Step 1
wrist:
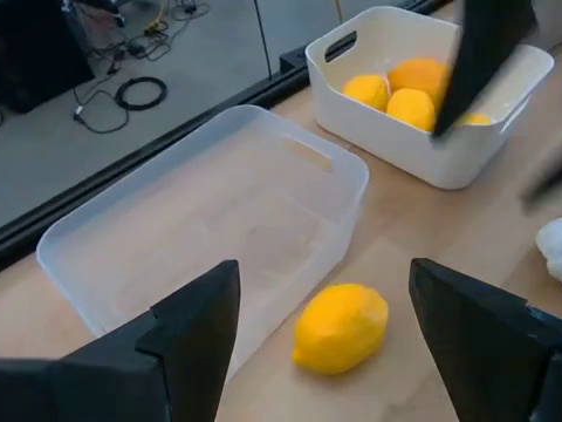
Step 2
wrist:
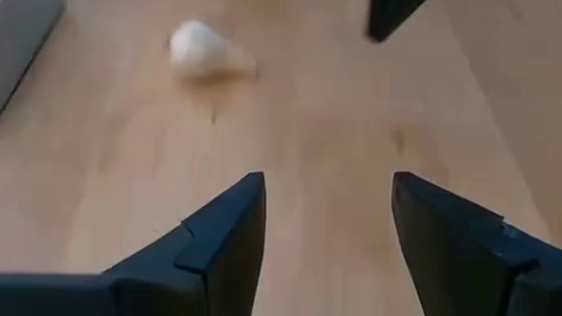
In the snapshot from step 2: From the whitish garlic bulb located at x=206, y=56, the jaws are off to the right as seen in the photo.
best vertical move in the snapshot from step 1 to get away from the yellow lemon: up
